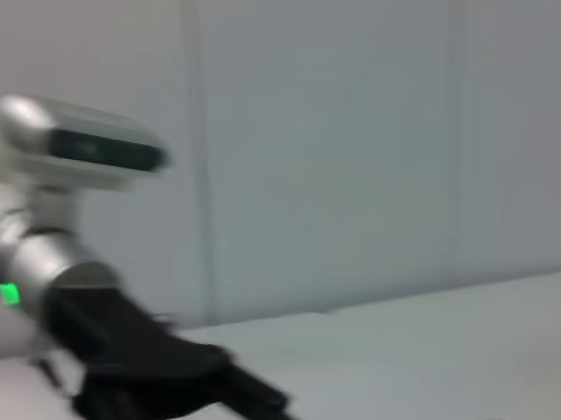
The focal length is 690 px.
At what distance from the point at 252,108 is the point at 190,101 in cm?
8.1

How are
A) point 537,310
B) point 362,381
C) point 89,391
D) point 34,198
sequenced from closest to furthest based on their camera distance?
point 89,391
point 34,198
point 362,381
point 537,310

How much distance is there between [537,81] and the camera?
1.029m

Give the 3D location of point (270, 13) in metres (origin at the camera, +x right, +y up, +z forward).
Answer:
(-0.012, 0.243, 0.859)

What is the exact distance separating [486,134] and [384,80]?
0.192 metres

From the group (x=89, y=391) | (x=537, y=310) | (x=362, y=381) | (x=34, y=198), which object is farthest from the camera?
(x=537, y=310)

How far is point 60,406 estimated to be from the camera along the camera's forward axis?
0.670m

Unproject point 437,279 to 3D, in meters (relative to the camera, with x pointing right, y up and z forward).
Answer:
(0.237, -0.105, 1.033)

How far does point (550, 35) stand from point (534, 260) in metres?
0.344

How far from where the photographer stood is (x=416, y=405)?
0.650 metres

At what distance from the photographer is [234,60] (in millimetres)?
852

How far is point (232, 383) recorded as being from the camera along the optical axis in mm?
423

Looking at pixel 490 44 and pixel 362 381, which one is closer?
pixel 362 381

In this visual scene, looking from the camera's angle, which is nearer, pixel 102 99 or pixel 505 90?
pixel 102 99

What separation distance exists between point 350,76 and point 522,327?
0.391 meters

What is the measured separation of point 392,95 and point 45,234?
60.0 cm

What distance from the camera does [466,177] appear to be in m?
1.017

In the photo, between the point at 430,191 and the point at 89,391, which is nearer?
the point at 89,391

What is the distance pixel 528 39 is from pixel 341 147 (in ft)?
1.086

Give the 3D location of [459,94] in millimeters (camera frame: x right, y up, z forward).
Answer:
(254, 164, 985)

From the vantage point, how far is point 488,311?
3.026ft

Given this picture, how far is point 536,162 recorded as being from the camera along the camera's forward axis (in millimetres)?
1058

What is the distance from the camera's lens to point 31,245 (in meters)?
0.451
